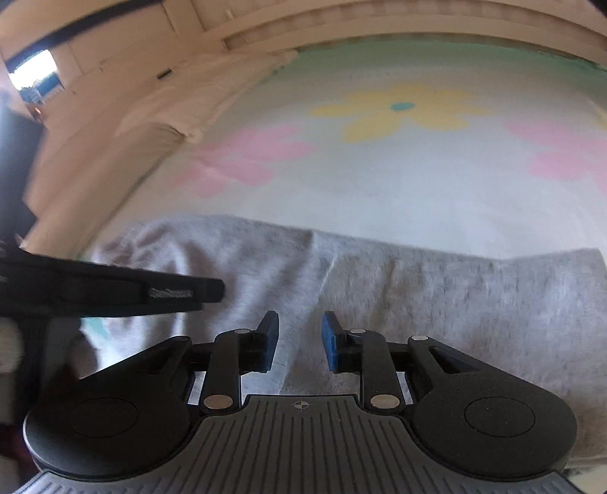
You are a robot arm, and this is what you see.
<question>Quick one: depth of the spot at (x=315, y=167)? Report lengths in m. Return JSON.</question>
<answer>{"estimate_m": 0.378}</answer>
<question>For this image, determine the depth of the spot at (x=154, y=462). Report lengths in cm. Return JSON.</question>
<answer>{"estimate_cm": 3.6}</answer>
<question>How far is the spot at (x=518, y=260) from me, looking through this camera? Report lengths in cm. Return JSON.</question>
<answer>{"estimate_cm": 19.4}</answer>
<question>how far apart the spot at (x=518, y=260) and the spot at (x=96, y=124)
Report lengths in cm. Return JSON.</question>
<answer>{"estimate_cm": 101.4}</answer>
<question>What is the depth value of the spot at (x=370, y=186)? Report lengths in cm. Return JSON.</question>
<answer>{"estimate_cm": 32.0}</answer>
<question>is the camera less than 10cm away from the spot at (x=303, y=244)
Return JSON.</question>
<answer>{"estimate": false}</answer>
